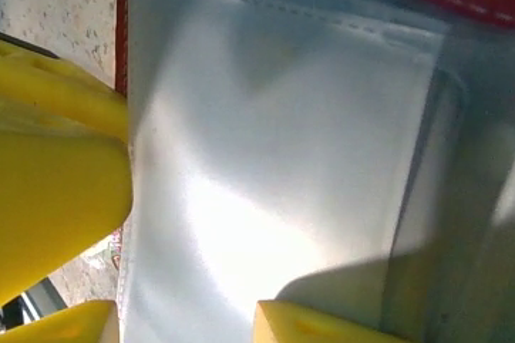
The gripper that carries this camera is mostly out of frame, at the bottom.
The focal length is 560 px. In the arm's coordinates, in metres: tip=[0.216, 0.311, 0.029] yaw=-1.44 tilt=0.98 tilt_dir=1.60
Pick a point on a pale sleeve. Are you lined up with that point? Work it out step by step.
Pale sleeve: at (290, 144)
Spot straight below the gripper: (244, 299)
Offset right in the picture ≈ 0.008 m
Offset up in the picture ≈ 0.033 m
Picture right, in the arm's axes = (cos(yaw), sin(yaw)) = (cos(-1.44), sin(-1.44)) = (0.130, -0.991)
Picture up, in the arm's axes = (-sin(yaw), cos(yaw)) = (0.991, 0.130)
Move = offset right × picture right + offset up × picture up = 0.008 × (0.130, -0.991) + 0.033 × (0.991, 0.130) = (0.034, -0.004) m
Target = tip + move = (0.216, 0.311) + (0.034, -0.004) = (0.250, 0.307) m
Distance to move = √(0.034² + (-0.004)²) = 0.034 m
Lined up (within 0.02 m)? 0.034 ≥ 0.02, so no
